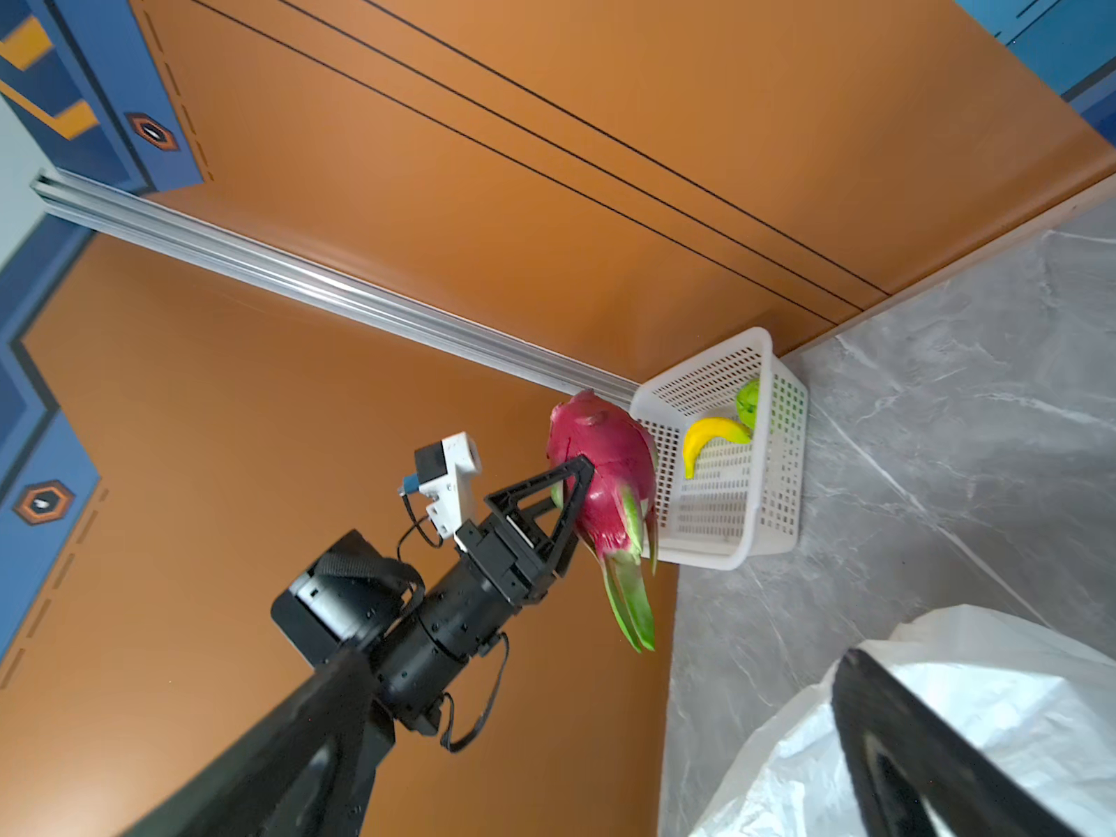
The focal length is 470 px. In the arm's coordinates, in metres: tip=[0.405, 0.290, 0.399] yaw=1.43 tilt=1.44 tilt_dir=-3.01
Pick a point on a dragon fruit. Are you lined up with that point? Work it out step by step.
Dragon fruit: pixel (593, 428)
Going straight down, the gripper lands: right of the image
Gap right in the image ~ -0.149 m
Gap up in the image ~ 0.220 m
Image right, in the arm's axes = (cos(yaw), sin(yaw)) = (cos(1.43), sin(1.43)) = (0.140, 0.990)
Image up, in the arm's axes = (-sin(yaw), cos(yaw)) = (-0.990, 0.140)
Move = gap right * image right + gap up * image up = -0.149 * (0.140, 0.990) + 0.220 * (-0.990, 0.140) = (-0.239, -0.117) m
Target = tip + move = (0.405, 0.290) + (-0.239, -0.117) = (0.166, 0.173) m
Distance to move = sqrt((-0.239)**2 + (-0.117)**2) = 0.266 m
Lined up (within 0.02 m)? 0.266 >= 0.02, so no
